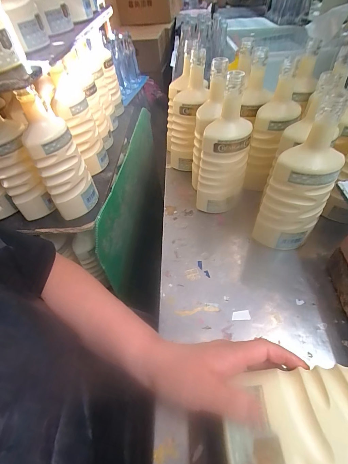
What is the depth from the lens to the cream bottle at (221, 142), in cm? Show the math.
Edges: (238, 70), (214, 213)
Real size parallel to the image plane ≈ 27.9 cm
Size in the image = sqrt((238 - 214)^2 + (213 - 70)^2) = 145 px
Focal length ≈ 250 px
Depth = focal length * real size / size in the image = 250 * 27.9 / 145 = 48.1 cm
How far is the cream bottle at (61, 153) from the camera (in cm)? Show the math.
Edges: (23, 89), (85, 214)
Real size parallel to the image plane ≈ 25.9 cm
Size in the image = sqrt((85 - 23)^2 + (214 - 89)^2) = 140 px
Depth = focal length * real size / size in the image = 250 * 25.9 / 140 = 46.2 cm
